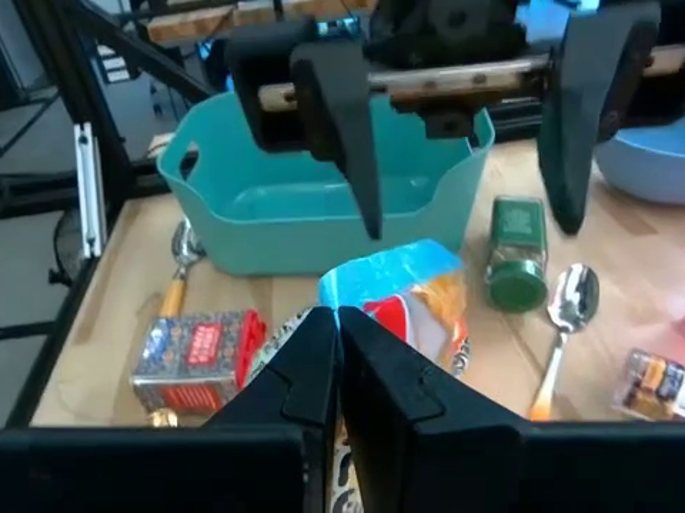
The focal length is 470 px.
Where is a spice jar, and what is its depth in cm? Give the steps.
Position in the image: (517, 278)
Endpoints: (490, 253), (545, 253)
Span in the image = 545 - 490 = 55 px
Physical span ≈ 4.0 cm
Depth = focal length * physical span / span in the image = 470 * 4.0 / 55 = 34.2 cm
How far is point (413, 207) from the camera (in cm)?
49.7
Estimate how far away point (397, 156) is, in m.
0.514
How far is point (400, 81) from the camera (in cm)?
19.4
